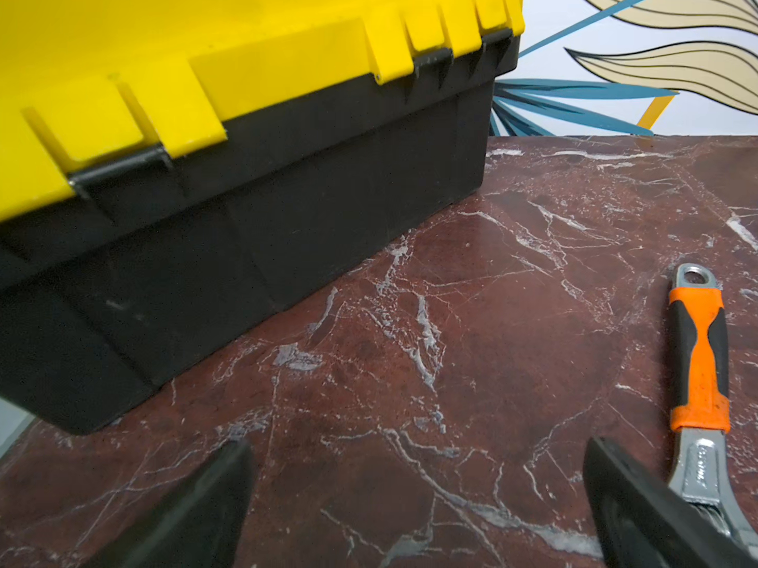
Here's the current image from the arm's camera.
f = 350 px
Q1. Give me the fingertip distance to the shallow plastic storage box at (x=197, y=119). Give it in metres. Return JSON.
A1. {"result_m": 0.136}

